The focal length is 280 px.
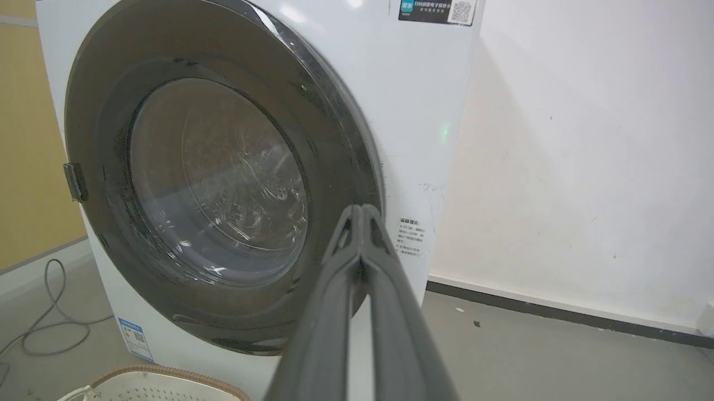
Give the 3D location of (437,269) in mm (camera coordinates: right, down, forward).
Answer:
(266, 227, 894)

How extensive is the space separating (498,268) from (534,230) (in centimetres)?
15.8

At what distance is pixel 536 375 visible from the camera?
2.183 feet

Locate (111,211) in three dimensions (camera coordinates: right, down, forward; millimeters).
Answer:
(-385, 17, 415)

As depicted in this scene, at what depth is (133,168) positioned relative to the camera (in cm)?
41.0

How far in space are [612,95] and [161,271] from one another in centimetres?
100.6

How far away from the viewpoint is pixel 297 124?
0.288 metres

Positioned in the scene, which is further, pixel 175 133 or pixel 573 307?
pixel 573 307

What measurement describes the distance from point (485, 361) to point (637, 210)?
57.3cm

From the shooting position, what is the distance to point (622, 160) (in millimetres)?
665

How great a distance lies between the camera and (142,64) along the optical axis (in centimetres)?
31.5

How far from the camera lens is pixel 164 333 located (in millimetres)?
531

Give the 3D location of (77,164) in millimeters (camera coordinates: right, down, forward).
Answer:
(-416, -54, 387)

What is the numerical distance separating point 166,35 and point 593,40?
81.8 centimetres

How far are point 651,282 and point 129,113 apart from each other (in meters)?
1.292

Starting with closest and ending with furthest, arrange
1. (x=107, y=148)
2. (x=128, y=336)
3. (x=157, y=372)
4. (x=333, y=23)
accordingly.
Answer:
(x=333, y=23) < (x=107, y=148) < (x=157, y=372) < (x=128, y=336)

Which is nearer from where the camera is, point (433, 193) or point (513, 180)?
point (433, 193)

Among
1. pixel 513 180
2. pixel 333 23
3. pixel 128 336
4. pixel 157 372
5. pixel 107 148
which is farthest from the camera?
pixel 513 180

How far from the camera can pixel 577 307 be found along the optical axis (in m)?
0.832

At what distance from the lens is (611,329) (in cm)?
81.0

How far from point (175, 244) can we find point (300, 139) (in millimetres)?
321

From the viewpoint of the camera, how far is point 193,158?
415 millimetres

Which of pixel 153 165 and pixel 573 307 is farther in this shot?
pixel 573 307
